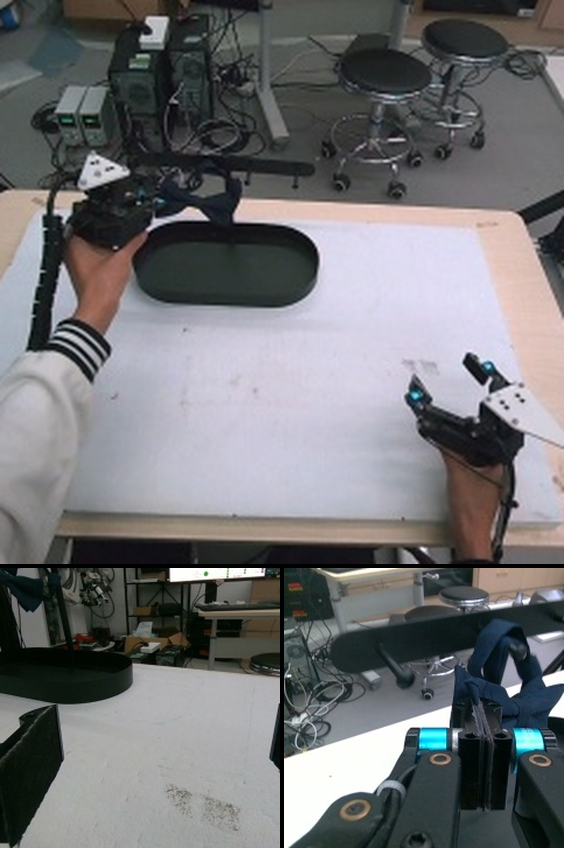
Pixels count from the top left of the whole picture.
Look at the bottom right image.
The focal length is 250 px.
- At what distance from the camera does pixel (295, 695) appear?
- 152.1 centimetres
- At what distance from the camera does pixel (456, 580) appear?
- 243.7 centimetres
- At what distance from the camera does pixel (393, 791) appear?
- 6.7 centimetres
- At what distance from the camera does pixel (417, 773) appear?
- 6.6 centimetres
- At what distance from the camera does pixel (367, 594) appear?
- 161.6 centimetres
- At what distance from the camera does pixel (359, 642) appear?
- 13.9 centimetres
